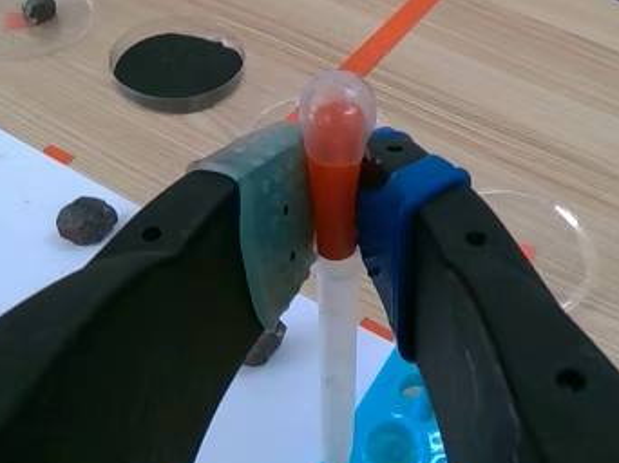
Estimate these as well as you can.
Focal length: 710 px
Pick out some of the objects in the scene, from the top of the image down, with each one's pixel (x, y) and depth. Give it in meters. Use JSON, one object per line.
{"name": "petri dish", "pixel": [180, 66], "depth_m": 0.482}
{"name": "black powder", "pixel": [178, 66], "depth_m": 0.481}
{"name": "petri dish", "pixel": [281, 111], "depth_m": 0.467}
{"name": "petri dish", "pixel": [554, 239], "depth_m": 0.415}

